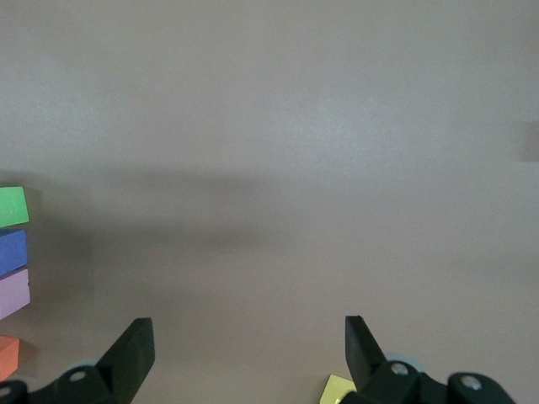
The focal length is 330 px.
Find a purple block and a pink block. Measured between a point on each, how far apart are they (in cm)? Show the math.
Purple block: at (13, 256), depth: about 51.8 cm
Pink block: at (13, 282), depth: about 51.8 cm
Difference in the image plane: about 4.2 cm
Depth difference = 51.8 - 51.8 = 0.0 cm
Straight-line distance = sqrt(difference in the image plane^2 + depth difference^2) = sqrt(4.2^2 + 0.0^2) = 4.2 cm
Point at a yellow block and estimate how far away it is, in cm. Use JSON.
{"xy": [338, 387], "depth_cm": 54.7}
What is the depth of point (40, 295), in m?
0.55
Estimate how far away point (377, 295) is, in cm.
53.5
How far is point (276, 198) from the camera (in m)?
0.52
